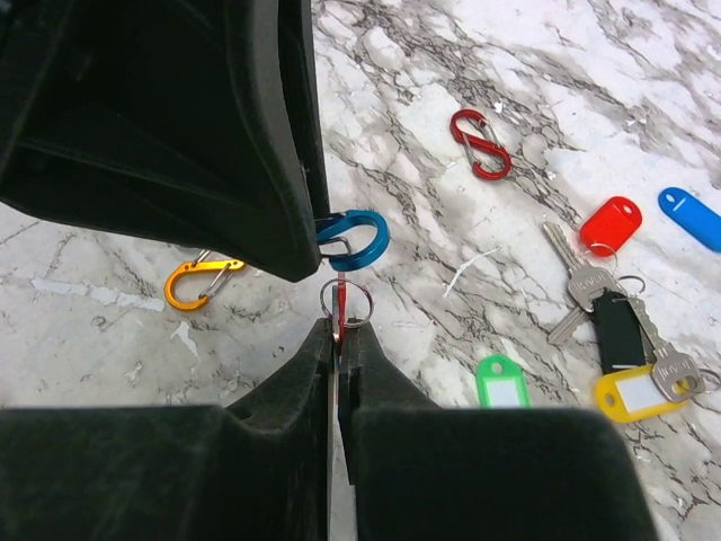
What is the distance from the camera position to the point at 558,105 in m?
0.279

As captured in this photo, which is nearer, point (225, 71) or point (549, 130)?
point (225, 71)

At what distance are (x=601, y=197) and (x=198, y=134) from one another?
0.237m

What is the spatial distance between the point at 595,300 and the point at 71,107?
0.227m

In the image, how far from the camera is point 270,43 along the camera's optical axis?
7.2 cm

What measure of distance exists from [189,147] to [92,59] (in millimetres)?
23

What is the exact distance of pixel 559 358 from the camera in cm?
21.2

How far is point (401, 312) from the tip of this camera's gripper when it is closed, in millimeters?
70

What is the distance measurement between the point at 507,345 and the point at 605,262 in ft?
0.250

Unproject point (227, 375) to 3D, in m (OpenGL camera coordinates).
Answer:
(-0.060, -0.046, -0.196)

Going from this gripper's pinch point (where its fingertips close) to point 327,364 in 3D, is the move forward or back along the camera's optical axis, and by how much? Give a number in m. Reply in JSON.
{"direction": "back", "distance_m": 0.048}

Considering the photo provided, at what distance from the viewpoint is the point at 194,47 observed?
7.0cm

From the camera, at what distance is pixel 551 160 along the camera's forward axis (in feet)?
0.855

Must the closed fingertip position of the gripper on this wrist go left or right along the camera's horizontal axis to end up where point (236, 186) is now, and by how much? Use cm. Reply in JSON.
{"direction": "left", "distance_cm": 2.2}

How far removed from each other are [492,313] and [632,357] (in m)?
0.069

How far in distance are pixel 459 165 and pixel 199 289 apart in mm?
156

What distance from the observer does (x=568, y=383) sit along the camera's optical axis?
207mm

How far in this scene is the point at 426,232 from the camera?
234mm

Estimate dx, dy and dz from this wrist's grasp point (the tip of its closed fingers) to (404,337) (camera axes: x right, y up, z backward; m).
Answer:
(0.027, -0.012, -0.061)

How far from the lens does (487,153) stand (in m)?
0.258

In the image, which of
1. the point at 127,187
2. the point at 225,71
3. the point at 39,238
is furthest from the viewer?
the point at 39,238

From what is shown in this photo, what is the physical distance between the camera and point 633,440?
199 millimetres

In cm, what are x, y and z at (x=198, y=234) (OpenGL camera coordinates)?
(-4.4, 1.0, -11.8)

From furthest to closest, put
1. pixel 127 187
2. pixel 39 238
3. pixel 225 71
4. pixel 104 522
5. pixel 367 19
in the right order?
pixel 367 19, pixel 39 238, pixel 127 187, pixel 225 71, pixel 104 522

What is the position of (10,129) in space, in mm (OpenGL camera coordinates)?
(-57, 23, -71)

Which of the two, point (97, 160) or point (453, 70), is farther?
point (453, 70)
